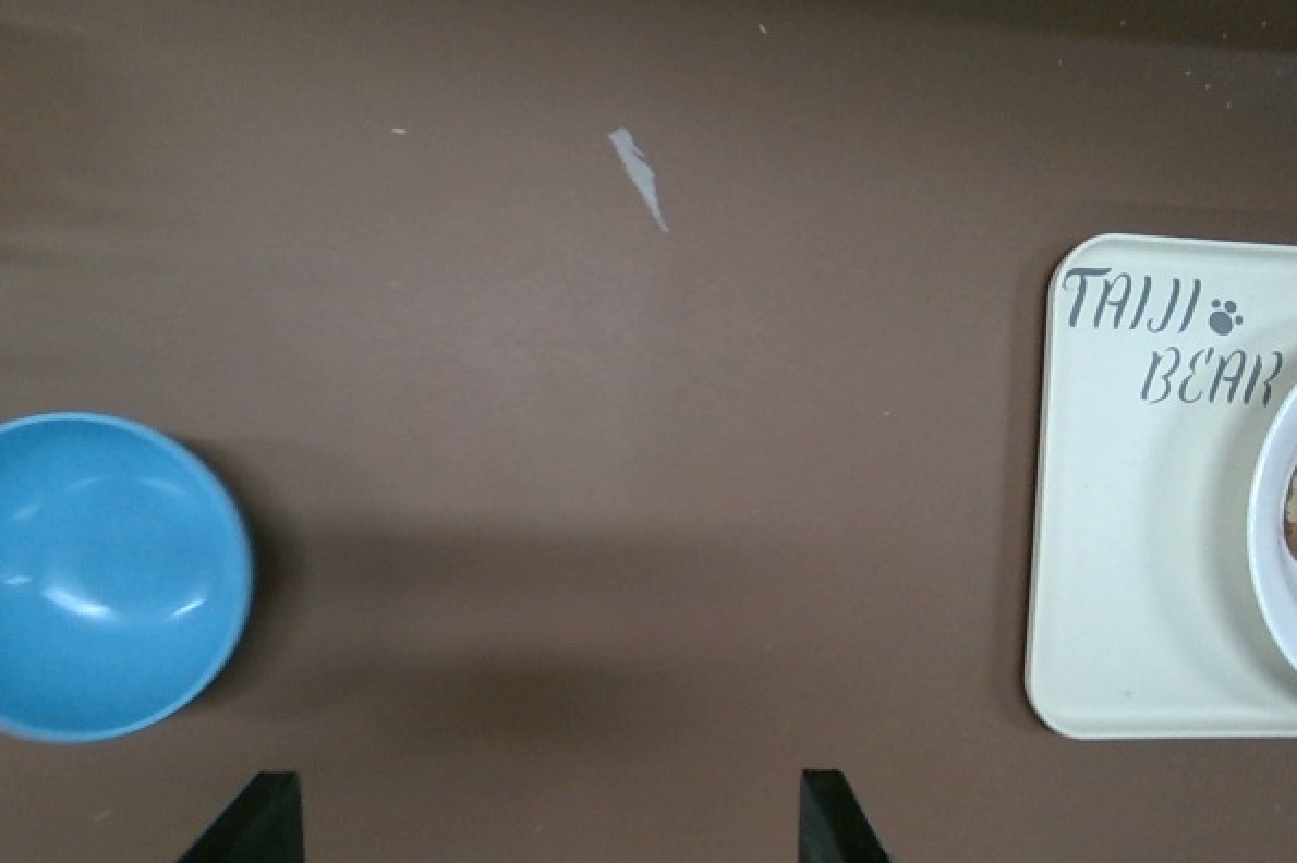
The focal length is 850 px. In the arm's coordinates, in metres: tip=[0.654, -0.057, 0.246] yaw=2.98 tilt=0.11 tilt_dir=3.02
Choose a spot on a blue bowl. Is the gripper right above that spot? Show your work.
Blue bowl: at (79, 552)
Going straight down, the gripper lands at: (530, 554)
Error right in the picture ≈ -0.202 m
Error up in the picture ≈ 0.011 m
Picture right, in the arm's axes = (cos(yaw), sin(yaw)) = (cos(2.98), sin(2.98)) = (-0.987, 0.161)
Picture up, in the arm's axes = (-sin(yaw), cos(yaw)) = (-0.161, -0.987)
Move = error right × picture right + error up × picture up = -0.202 × (-0.987, 0.161) + 0.011 × (-0.161, -0.987) = (0.198, -0.043) m
Target = tip + move = (0.654, -0.057) + (0.198, -0.043) = (0.852, -0.100) m
Distance to move = √(0.198² + (-0.043)²) = 0.203 m
Lined up (within 0.02 m)? 0.203 ≥ 0.02, so no
